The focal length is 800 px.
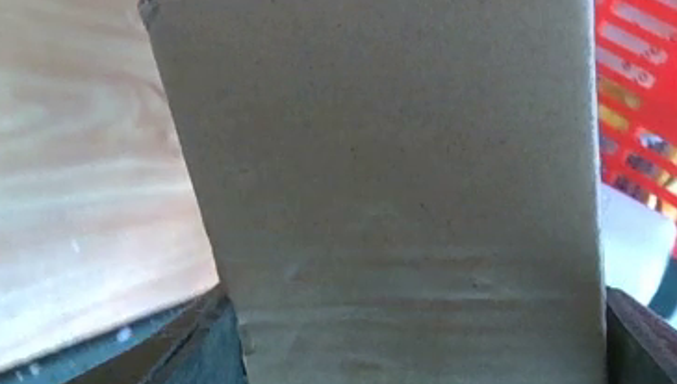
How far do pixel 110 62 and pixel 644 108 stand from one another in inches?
13.28

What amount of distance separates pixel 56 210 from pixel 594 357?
0.510 feet

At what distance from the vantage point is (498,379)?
12.6 centimetres

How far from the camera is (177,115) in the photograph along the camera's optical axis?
11.5 cm

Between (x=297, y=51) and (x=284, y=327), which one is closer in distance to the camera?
(x=297, y=51)

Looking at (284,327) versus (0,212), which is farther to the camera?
(0,212)

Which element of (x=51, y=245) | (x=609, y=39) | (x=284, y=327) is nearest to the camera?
(x=284, y=327)

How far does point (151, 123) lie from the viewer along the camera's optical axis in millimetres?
241

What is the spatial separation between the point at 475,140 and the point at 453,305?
0.03 metres

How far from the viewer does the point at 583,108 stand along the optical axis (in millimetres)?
99

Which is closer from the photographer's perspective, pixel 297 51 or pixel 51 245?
pixel 297 51

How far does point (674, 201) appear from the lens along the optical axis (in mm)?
441

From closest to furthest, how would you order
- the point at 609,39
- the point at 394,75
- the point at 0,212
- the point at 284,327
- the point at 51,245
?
the point at 394,75
the point at 284,327
the point at 0,212
the point at 51,245
the point at 609,39

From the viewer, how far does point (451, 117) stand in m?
0.10

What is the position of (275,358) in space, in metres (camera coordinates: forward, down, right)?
(0.132, 0.027, -0.010)

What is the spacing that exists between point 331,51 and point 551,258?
0.139 ft

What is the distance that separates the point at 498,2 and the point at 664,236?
13.60 inches

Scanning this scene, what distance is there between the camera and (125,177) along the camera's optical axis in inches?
9.62

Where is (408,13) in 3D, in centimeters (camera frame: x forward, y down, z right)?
(9.9, -2.2, 0.9)

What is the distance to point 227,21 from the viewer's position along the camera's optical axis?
0.11 meters

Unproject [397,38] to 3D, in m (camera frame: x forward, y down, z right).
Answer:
(0.101, -0.019, 0.008)

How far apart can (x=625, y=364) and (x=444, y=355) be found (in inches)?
1.10

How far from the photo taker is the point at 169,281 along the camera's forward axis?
0.30 m
